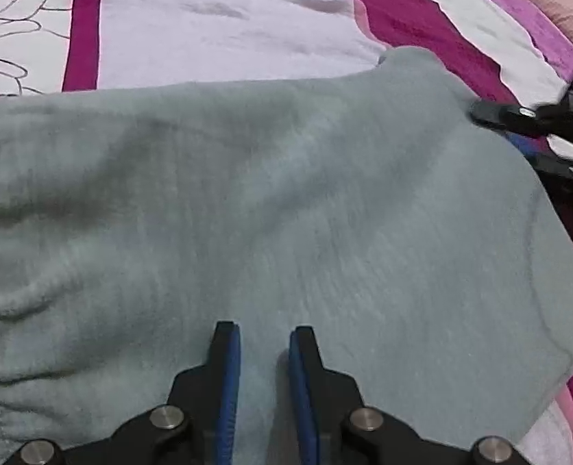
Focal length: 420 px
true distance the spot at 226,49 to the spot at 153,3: 5.7 cm.
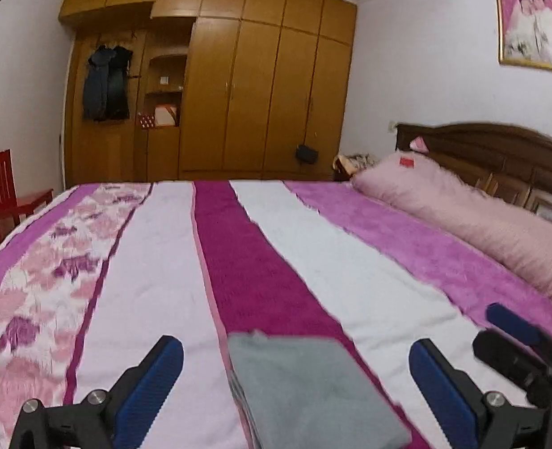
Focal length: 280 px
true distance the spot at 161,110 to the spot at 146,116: 21.8 cm.
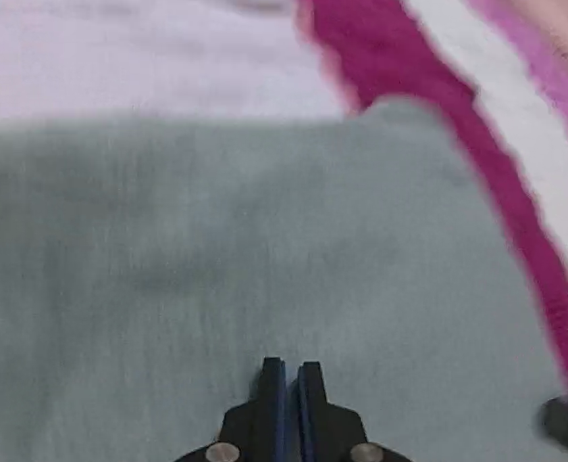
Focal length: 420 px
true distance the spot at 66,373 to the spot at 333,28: 28.4 cm.
